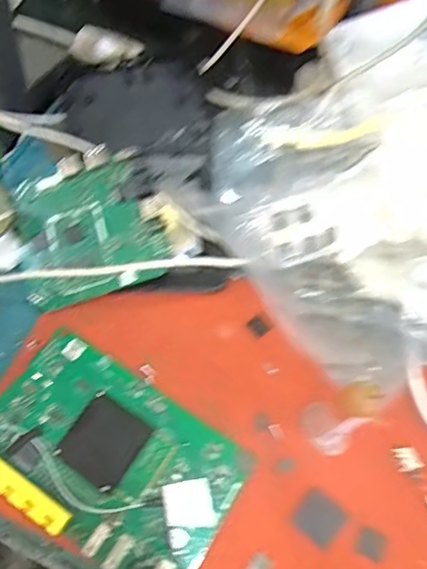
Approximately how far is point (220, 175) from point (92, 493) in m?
0.209

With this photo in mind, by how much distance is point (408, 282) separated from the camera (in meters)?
0.359

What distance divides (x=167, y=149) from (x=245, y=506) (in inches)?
9.76

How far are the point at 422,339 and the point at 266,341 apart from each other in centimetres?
9.6

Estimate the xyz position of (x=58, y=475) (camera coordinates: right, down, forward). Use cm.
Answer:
(-8.9, 11.0, 31.9)

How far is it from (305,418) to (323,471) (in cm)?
3.2

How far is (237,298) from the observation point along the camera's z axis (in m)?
0.377

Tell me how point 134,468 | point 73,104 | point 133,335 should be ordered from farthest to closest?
point 73,104 > point 133,335 > point 134,468

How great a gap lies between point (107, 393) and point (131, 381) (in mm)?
16

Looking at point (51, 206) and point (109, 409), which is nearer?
point (109, 409)

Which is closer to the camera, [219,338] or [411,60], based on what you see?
[219,338]

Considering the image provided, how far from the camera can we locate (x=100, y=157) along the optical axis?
1.251ft

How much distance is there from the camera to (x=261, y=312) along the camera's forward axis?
0.374 meters

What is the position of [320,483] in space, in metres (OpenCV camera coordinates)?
(0.062, 0.116, 0.331)

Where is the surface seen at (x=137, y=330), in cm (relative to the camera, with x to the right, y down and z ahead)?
(-5.0, 3.0, 36.1)

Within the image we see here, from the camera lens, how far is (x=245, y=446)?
339 millimetres

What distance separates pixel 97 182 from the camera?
38.2cm

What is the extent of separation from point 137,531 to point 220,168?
0.733 ft

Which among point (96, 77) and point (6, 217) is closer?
point (6, 217)

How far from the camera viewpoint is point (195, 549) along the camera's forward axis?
30.4 cm

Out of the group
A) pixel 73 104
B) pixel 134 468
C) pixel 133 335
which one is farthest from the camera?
pixel 73 104

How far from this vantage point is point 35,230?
1.255ft

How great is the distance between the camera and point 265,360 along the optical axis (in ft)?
1.186
